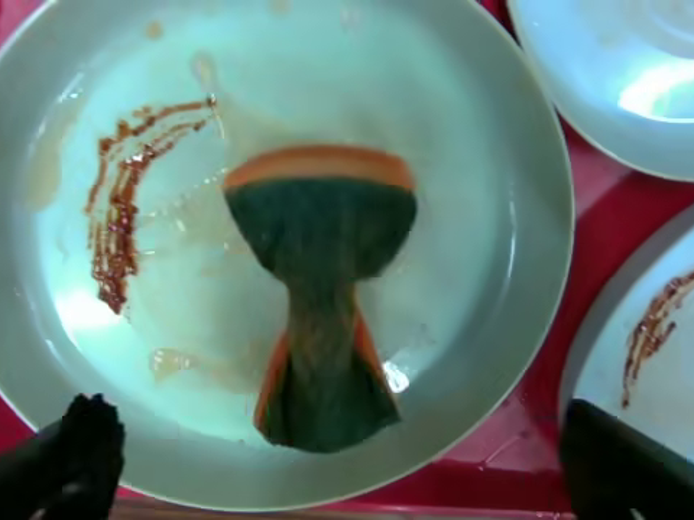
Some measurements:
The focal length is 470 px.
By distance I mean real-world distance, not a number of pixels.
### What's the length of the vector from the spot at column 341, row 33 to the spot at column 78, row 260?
0.106 meters

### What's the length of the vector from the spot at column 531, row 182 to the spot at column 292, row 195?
0.081 meters

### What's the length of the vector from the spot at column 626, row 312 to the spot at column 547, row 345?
0.034 meters

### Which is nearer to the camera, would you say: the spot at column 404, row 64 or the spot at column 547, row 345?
The spot at column 404, row 64

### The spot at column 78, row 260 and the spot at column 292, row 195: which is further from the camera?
The spot at column 78, row 260

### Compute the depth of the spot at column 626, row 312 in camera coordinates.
0.190 meters

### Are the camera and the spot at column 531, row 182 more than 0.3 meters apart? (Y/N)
N

